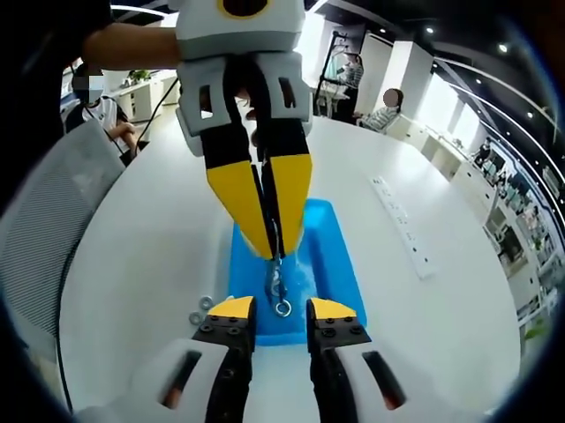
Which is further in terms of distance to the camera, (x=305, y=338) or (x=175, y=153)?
(x=175, y=153)

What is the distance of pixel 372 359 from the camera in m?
0.047

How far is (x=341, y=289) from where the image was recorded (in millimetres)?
184

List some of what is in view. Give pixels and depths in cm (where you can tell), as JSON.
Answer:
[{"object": "blue container", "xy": [332, 255], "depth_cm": 21.6}, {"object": "tweezers", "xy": [275, 264]}, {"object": "white power strip", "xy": [402, 229], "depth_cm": 31.3}]

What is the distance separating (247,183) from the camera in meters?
0.080

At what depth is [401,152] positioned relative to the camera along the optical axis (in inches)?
26.20

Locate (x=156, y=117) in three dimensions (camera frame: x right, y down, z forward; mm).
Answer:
(-2248, -1732, 2398)

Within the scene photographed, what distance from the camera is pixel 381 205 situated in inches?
13.95

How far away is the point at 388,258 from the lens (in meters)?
0.259

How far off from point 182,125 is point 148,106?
3.561m

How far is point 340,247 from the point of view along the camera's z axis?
20.2 cm

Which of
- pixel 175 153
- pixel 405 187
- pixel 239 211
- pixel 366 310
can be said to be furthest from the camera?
pixel 405 187

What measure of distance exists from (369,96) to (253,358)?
452.6 centimetres

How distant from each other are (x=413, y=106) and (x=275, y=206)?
15.352 feet

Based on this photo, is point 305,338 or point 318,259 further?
point 318,259

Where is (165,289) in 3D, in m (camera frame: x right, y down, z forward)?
(-0.136, 0.086, 0.172)

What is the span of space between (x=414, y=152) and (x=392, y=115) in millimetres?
1113

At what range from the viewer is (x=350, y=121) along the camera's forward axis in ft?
6.651
